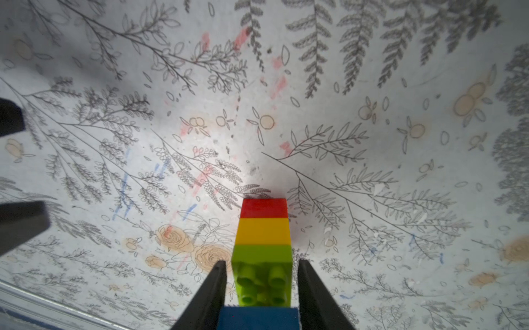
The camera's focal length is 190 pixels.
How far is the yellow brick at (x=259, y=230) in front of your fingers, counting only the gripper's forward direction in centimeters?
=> Projected onto the approach axis, the distance from the fingertips to the yellow brick at (x=259, y=230) comes to 1.9 cm.
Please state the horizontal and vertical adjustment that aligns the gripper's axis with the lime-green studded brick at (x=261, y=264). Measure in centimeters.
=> To aim the arm at the lime-green studded brick at (x=261, y=264), jog it 0.1 cm to the left and 0.5 cm up.
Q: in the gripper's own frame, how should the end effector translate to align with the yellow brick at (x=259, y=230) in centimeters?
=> Lining the jaws up with the yellow brick at (x=259, y=230) requires a translation of 0.2 cm to the left and 0.6 cm up.
